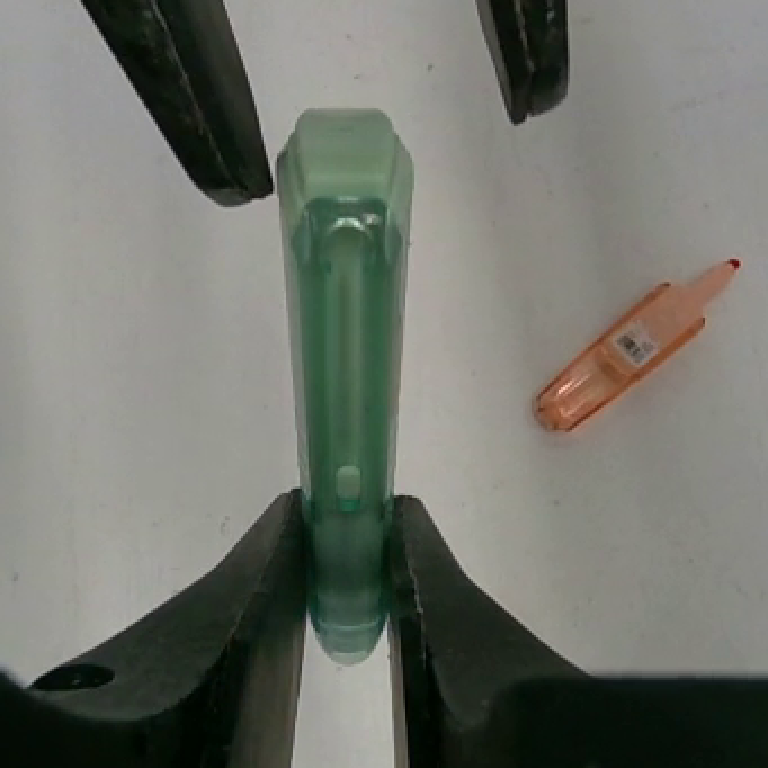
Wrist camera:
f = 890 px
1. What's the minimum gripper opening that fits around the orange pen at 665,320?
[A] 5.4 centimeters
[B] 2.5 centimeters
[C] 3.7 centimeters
[B] 2.5 centimeters
